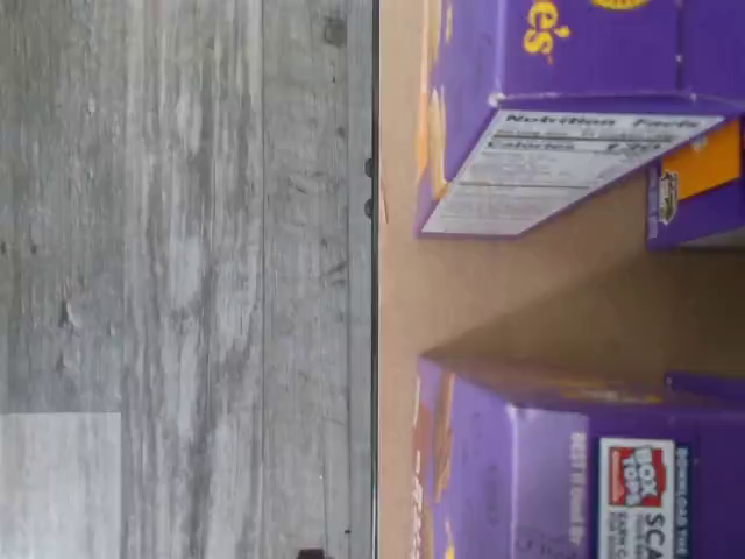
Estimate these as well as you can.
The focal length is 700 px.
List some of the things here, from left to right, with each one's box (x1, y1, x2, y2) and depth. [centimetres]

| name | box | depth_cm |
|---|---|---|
| purple cardboard box | [411, 360, 745, 559] | 12.2 |
| purple cardboard box | [417, 0, 745, 236] | 12.5 |
| purple cardboard box | [646, 120, 745, 249] | 27.0 |

